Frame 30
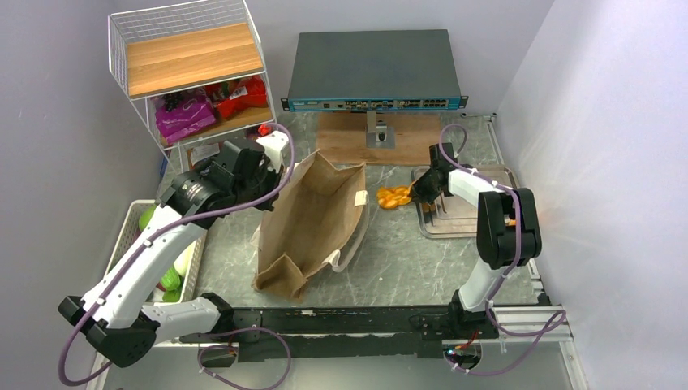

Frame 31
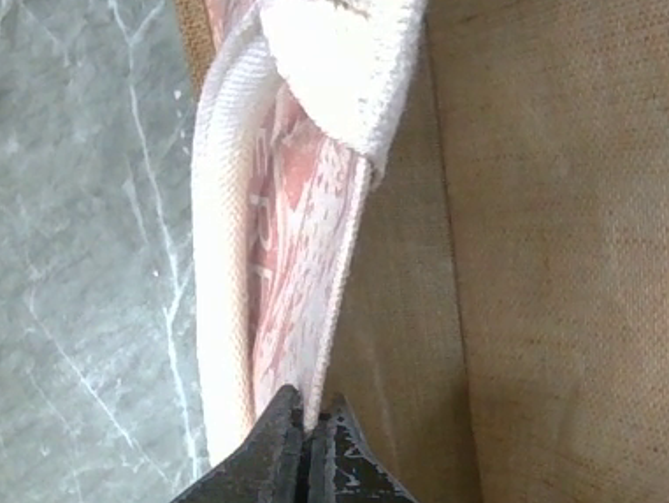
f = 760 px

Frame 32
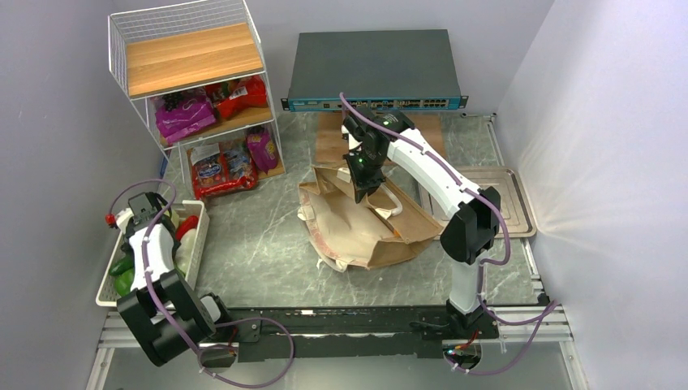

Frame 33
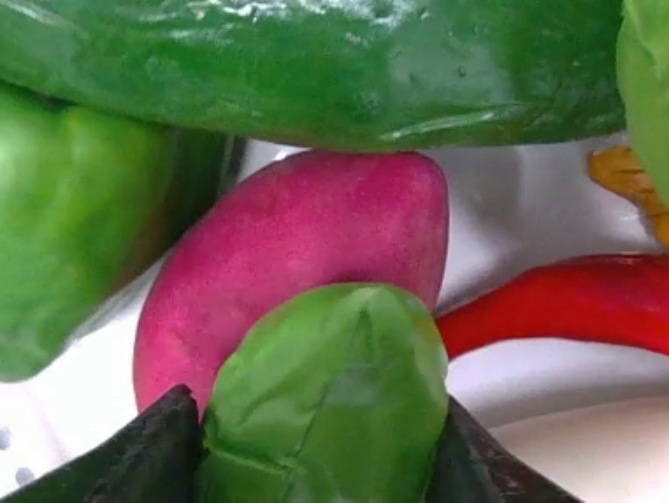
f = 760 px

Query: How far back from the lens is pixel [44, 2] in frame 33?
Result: 11.4 centimetres
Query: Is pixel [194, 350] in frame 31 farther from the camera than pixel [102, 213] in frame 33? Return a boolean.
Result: true
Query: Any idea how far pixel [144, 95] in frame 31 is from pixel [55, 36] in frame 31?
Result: 5.6 centimetres
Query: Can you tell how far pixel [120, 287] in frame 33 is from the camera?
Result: 15.5 centimetres
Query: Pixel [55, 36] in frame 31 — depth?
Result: 41.3 centimetres
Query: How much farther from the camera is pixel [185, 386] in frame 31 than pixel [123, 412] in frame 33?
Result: 19.3 centimetres
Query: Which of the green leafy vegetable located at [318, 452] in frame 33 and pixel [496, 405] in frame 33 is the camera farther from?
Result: pixel [496, 405] in frame 33
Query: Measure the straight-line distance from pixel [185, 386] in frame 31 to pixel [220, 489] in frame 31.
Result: 32.9 centimetres
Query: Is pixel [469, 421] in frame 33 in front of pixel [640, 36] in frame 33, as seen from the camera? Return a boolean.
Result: false
